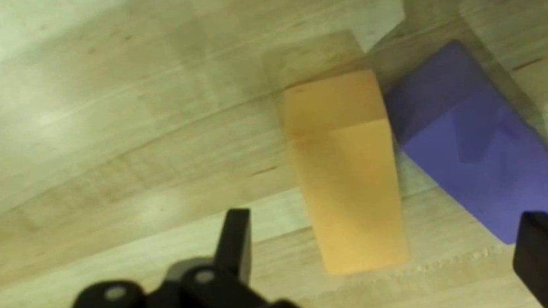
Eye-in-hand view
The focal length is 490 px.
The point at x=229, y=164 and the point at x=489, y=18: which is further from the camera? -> the point at x=229, y=164
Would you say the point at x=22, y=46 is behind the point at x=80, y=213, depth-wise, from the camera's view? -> no
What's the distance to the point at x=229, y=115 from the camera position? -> 0.214m
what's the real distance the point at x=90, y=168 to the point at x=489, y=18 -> 0.184m
